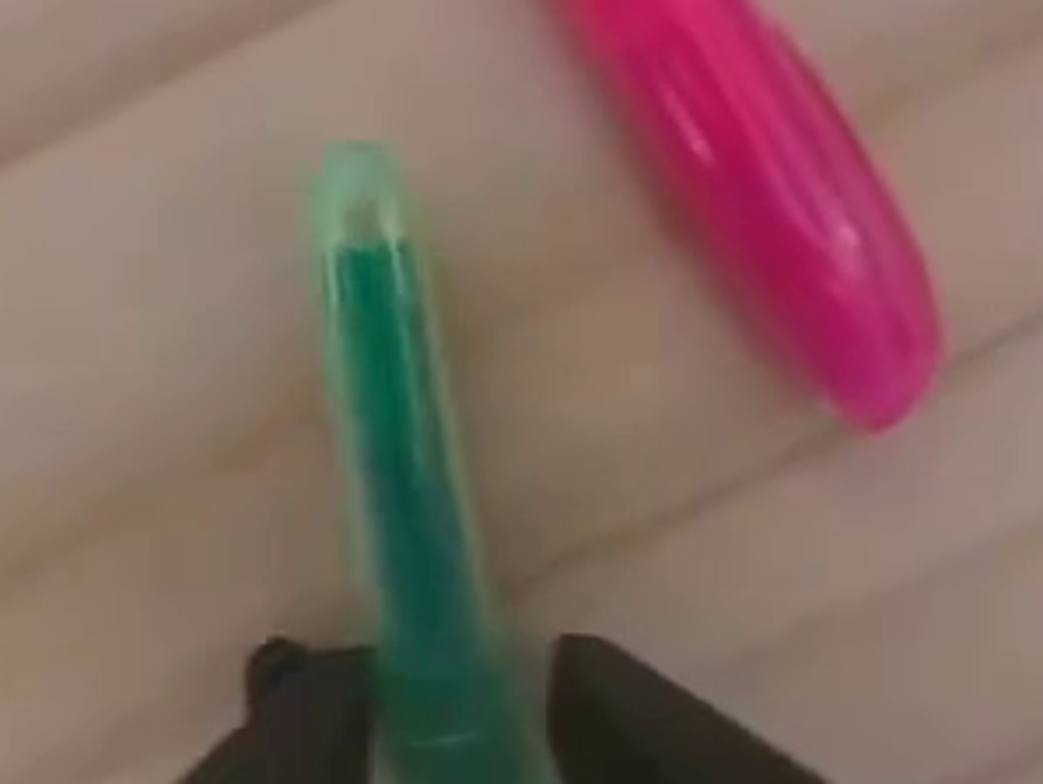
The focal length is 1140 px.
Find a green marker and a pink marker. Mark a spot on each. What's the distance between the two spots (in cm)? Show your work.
Green marker: pixel (460, 740), depth ≈ 10.0 cm
Pink marker: pixel (740, 120), depth ≈ 8.4 cm
Offset across the image ≈ 5.4 cm
Depth offset = 10.0 − 8.4 = 1.6 cm
Straight-line distance = √(offset across the image² + depth offset²) = √(5.4² + 1.6²) = 5.6 cm
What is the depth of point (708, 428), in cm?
9.7
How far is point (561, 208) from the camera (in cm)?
9.4
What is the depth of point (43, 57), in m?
0.093
